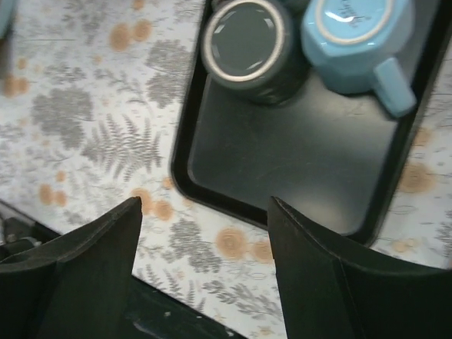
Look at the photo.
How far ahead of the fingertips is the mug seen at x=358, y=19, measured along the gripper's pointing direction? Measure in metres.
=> The mug seen at x=358, y=19: 0.120 metres.
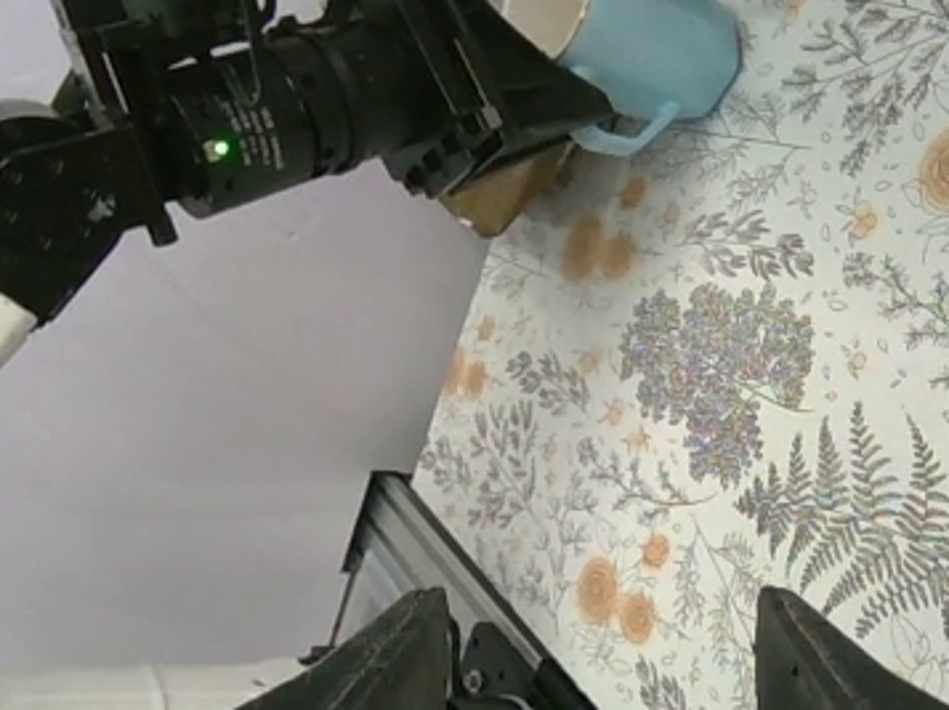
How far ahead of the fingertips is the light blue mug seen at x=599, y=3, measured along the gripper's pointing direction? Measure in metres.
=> The light blue mug seen at x=599, y=3: 0.419 metres.
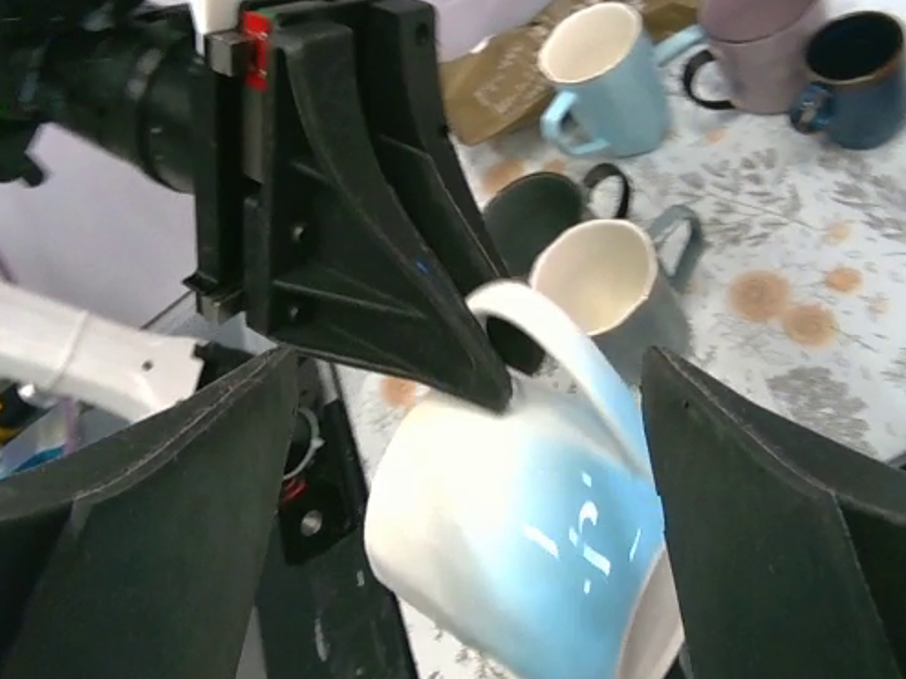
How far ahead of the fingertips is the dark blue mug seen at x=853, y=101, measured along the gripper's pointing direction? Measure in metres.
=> The dark blue mug seen at x=853, y=101: 0.311 metres.
